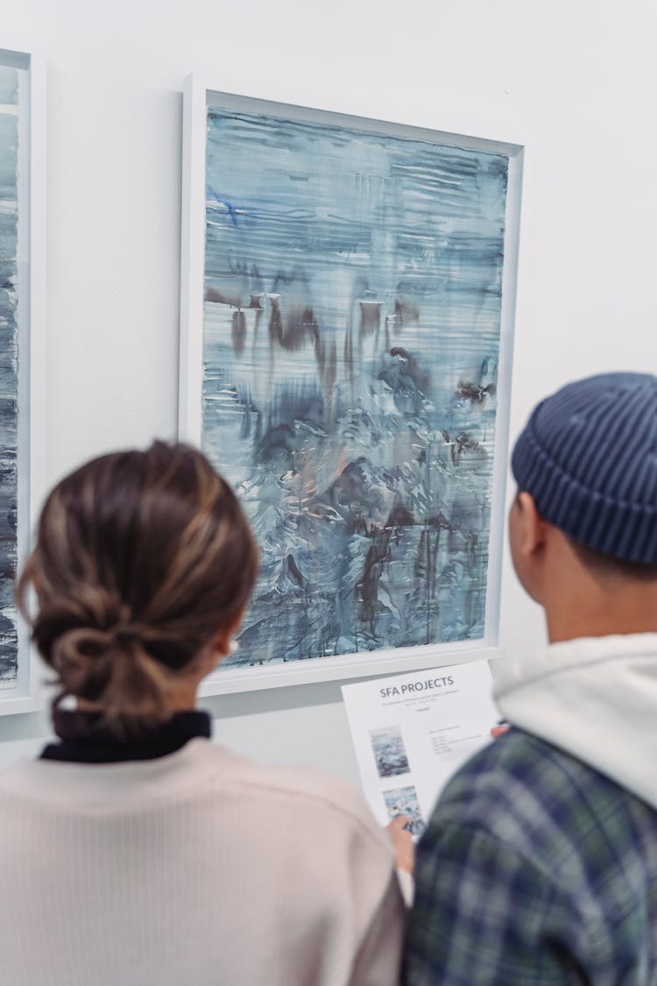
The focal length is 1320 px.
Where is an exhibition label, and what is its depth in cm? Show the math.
Position in the image: (417, 735)
Opposite edges: (370, 805), (476, 661)
Size in pixels = sqrt((476 - 370)^2 + (805 - 661)^2) = 179 px
True size: about 24.0 cm
Depth = focal length * true size / size in pixels = 1320 * 24.0 / 179 = 177.0 cm
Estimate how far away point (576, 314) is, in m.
2.326
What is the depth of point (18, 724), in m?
1.918
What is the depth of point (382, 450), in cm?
212.0
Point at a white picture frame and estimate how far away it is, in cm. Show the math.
Position in the image: (193, 380)
Opposite edges: (282, 104), (395, 671)
Size in pixels = sqrt((395 - 282)^2 + (671 - 104)^2) = 578 px
True size: about 89.1 cm
Depth = focal length * true size / size in pixels = 1320 * 89.1 / 578 = 203.5 cm
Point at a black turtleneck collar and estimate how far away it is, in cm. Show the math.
Position in the image: (127, 746)
Opposite edges: (42, 751), (210, 732)
Size in pixels = sqrt((210 - 42)^2 + (751 - 732)^2) = 169 px
True size: about 15.6 cm
Depth = focal length * true size / size in pixels = 1320 * 15.6 / 169 = 121.8 cm
